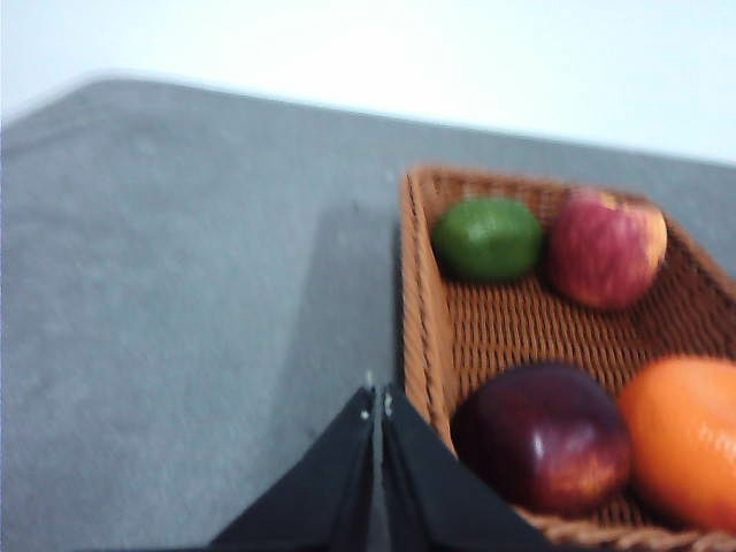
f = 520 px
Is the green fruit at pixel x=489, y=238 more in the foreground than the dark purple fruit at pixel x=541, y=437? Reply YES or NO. NO
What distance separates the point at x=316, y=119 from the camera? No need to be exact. 26 inches
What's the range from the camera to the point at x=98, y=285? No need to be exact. 13 inches
